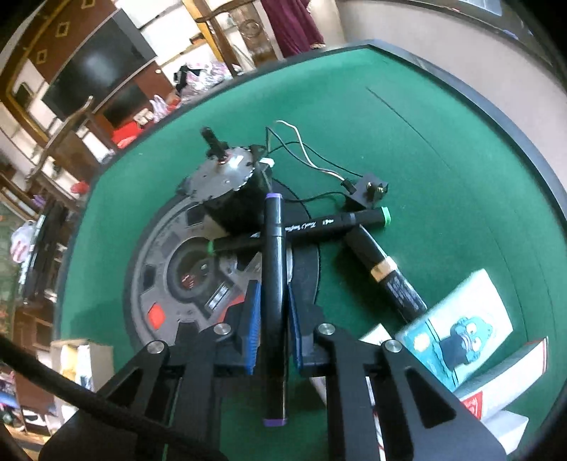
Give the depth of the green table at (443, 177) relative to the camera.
The depth is 0.156 meters.
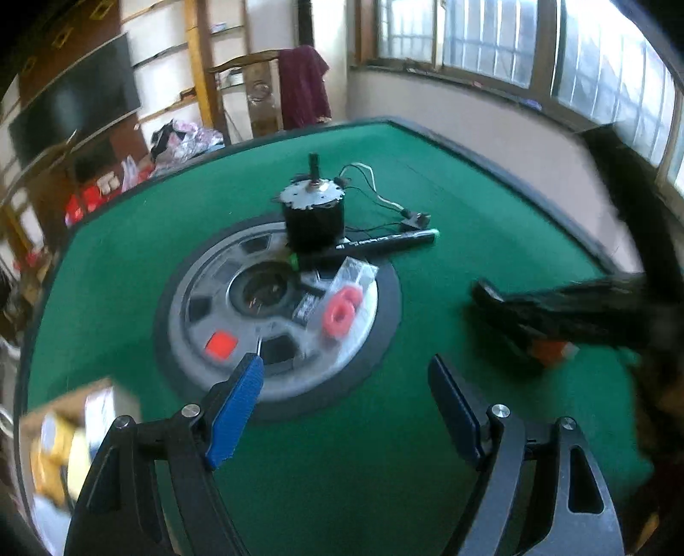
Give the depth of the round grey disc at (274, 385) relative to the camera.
The depth is 0.167 meters.
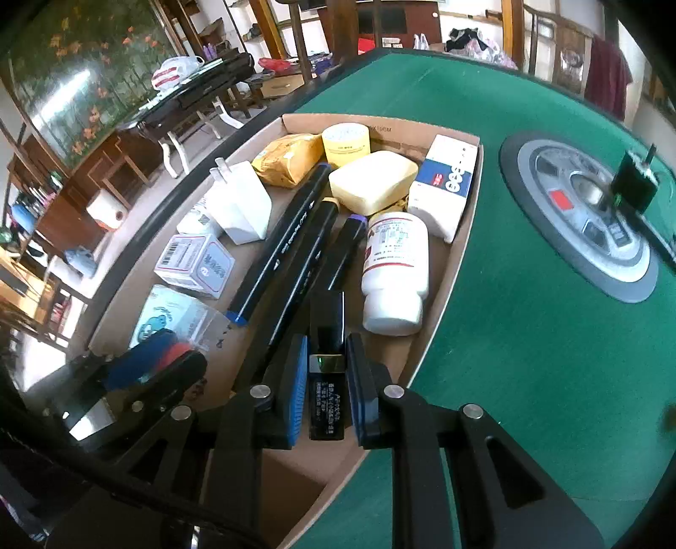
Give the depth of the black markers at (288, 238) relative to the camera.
The depth is 0.158 meters.
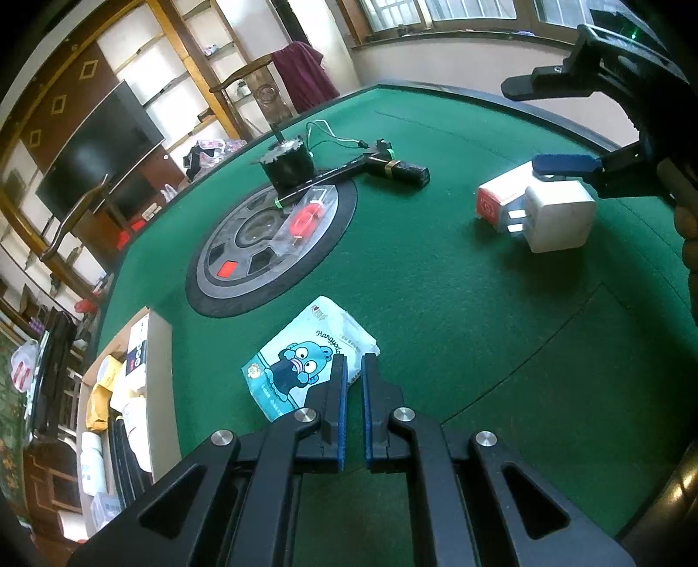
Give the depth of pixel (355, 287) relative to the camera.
The depth is 0.189 meters.
